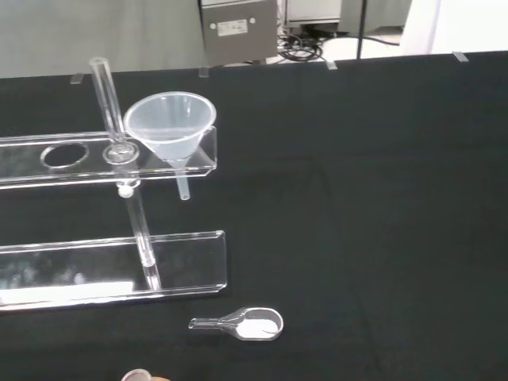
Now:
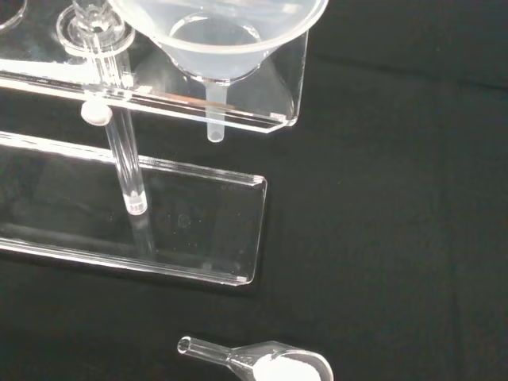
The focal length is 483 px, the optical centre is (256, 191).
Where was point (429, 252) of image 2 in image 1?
[330, 249]
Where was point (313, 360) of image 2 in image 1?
[268, 313]
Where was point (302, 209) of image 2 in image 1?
[249, 243]
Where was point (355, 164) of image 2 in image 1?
[277, 213]
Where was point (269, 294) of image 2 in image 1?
[238, 291]
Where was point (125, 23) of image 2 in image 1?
[133, 147]
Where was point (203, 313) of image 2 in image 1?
[200, 309]
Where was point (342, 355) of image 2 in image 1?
[288, 313]
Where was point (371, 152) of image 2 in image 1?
[286, 205]
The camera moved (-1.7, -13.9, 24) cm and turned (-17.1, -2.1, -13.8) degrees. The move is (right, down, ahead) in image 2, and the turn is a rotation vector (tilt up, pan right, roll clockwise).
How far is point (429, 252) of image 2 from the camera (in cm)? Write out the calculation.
Match in image 1: (330, 249)
Lens distortion: small
With the camera's turn undone = (330, 249) rotated by (17.1, 2.1, 13.8) degrees = (350, 123)
Disparity in y = 123 − 252 = -129 px
Pixels from centre = 123 − 191 = -68 px
Depth = (focal length × move down − pixels from centre × move ahead) / disparity = (483 × (-13.9) − (-68) × 24) / (-129) = (-6713.7 − (-1632)) / (-129) = -5081.7 / (-129) = 39.4 cm
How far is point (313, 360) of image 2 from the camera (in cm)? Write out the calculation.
Match in image 1: (268, 313)
Lens distortion: small
With the camera's turn undone = (268, 313) rotated by (17.1, 2.1, 13.8) degrees = (274, 169)
Disparity in y = 169 − 360 = -191 px
Pixels from centre = 169 − 191 = -22 px
Depth = (focal length × move down − pixels from centre × move ahead) / disparity = (483 × (-13.9) − (-22) × 24) / (-191) = (-6713.7 − (-528)) / (-191) = -6185.7 / (-191) = 32.4 cm
